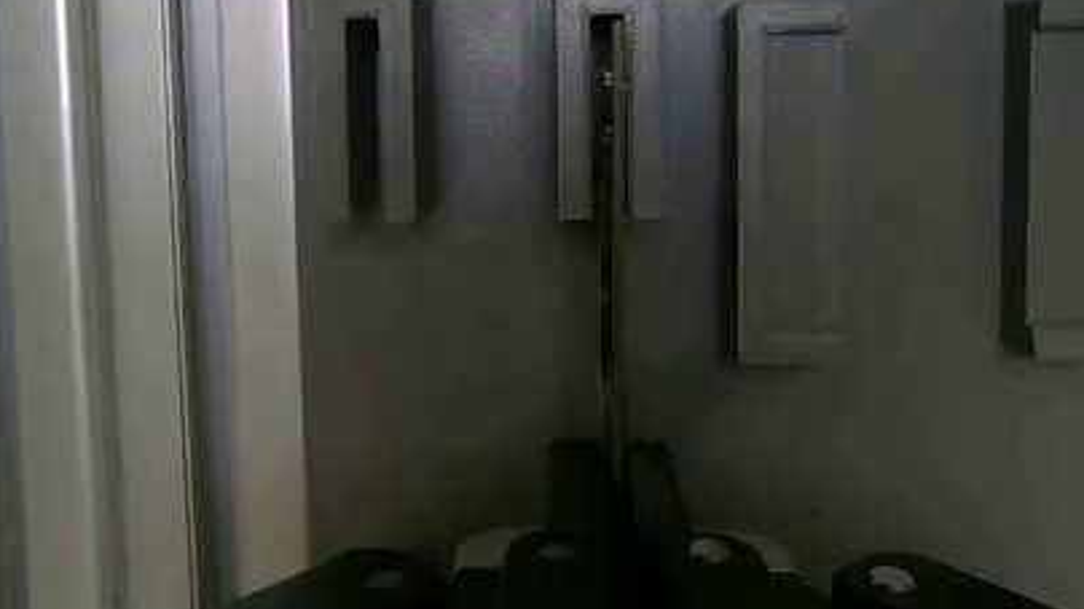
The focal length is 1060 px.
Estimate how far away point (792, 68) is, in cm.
16.7
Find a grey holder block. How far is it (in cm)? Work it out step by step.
Location: (790, 44)
Edge pixels: (790, 4), (790, 363)
Span in the image = 363 − 4 = 359 px
Physical span ≈ 5.7 cm
Depth = focal length × physical span / span in the image = 1060 × 5.7 / 359 = 16.8 cm
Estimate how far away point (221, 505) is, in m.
0.190
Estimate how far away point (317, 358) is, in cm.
17.9
